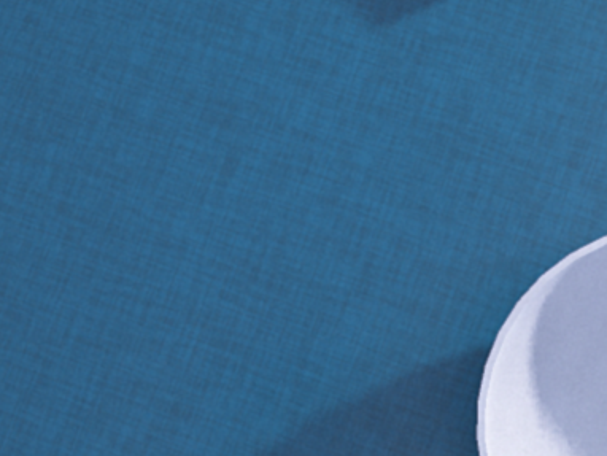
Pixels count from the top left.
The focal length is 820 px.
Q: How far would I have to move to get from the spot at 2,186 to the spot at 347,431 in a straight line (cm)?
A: distance from the spot at 2,186 to the spot at 347,431 is roughly 21.3 centimeters
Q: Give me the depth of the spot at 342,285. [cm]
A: In this image, the depth of the spot at 342,285 is roughly 40.3 centimeters.
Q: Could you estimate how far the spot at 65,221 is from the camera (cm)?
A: The spot at 65,221 has a depth from the camera of 41.3 centimeters.
